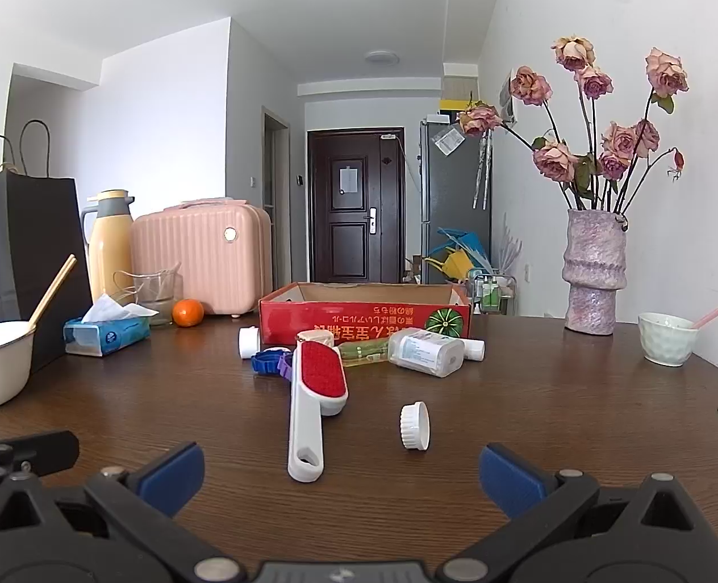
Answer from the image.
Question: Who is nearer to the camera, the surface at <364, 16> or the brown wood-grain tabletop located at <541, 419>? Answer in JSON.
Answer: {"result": "brown wood-grain tabletop located at <541, 419>"}

